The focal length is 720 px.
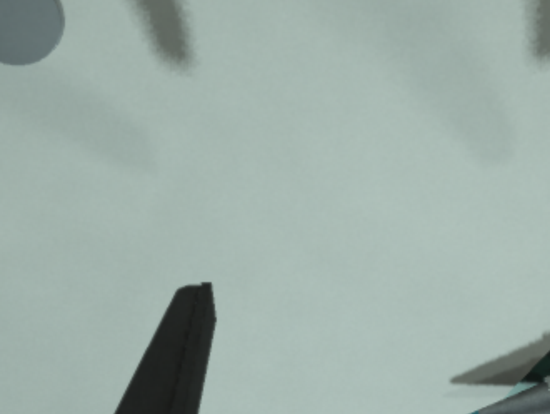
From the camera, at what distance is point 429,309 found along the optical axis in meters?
0.165

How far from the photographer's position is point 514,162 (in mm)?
143

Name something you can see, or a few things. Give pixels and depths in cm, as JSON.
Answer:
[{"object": "coin", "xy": [9, 12], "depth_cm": 13.2}]

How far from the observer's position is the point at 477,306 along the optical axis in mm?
163

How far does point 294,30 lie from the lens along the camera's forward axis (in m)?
0.132
